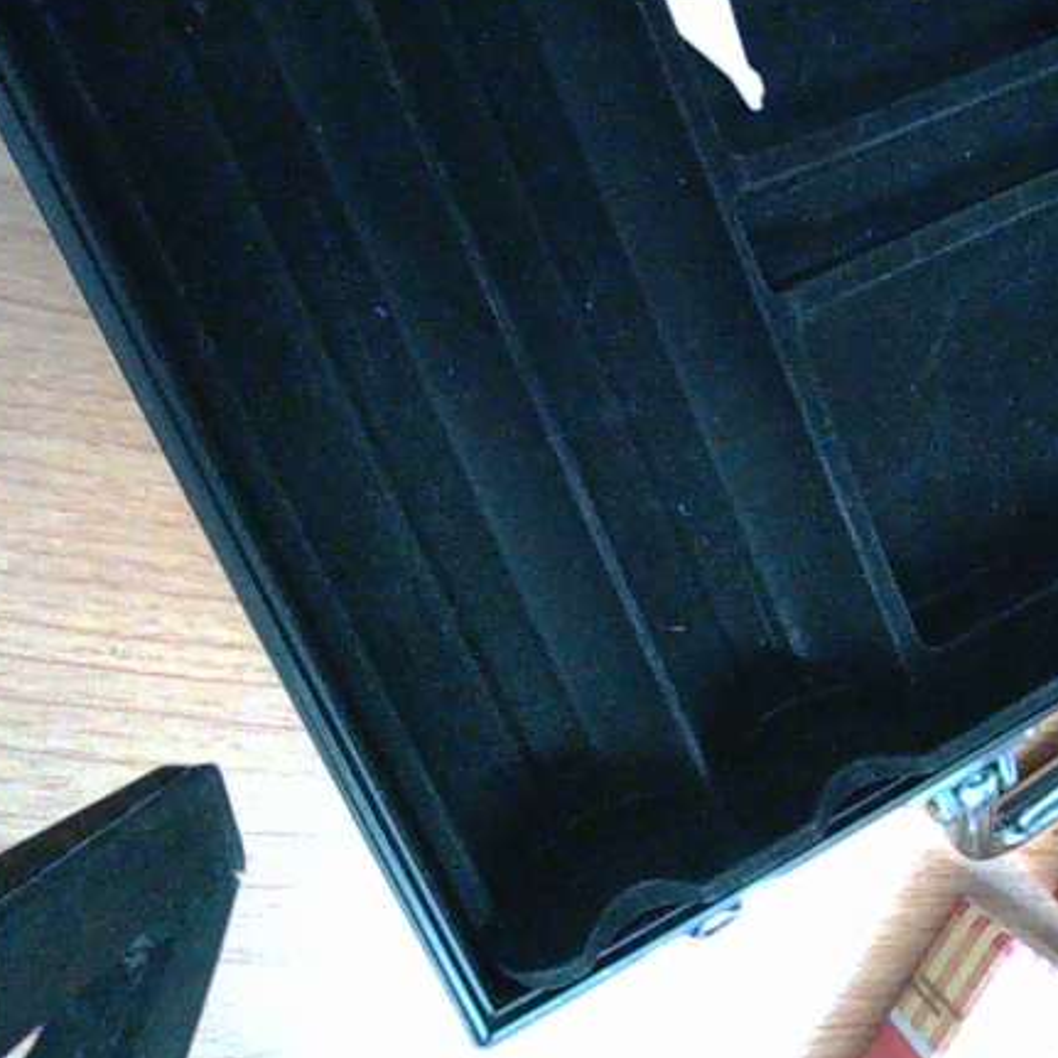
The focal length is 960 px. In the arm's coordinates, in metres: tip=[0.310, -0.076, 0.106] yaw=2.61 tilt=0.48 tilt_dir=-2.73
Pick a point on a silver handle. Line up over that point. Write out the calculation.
Silver handle: pixel (988, 818)
Where the gripper would land: (539, 649)
Offset right in the picture ≈ 0.089 m
Offset up in the picture ≈ -0.038 m
Picture right, in the arm's axes = (cos(yaw), sin(yaw)) = (cos(2.61), sin(2.61)) = (-0.862, 0.507)
Picture up, in the arm's axes = (-sin(yaw), cos(yaw)) = (-0.507, -0.862)
Move = offset right × picture right + offset up × picture up = 0.089 × (-0.862, 0.507) + (-0.038) × (-0.507, -0.862) = (-0.057, 0.078) m
Goal = tip + move = (0.310, -0.076) + (-0.057, 0.078) = (0.253, 0.002) m
Distance to move = √((-0.057)² + 0.078²) = 0.097 m
Lined up before moving (within 0.02 m)? 0.097 ≥ 0.02, so no
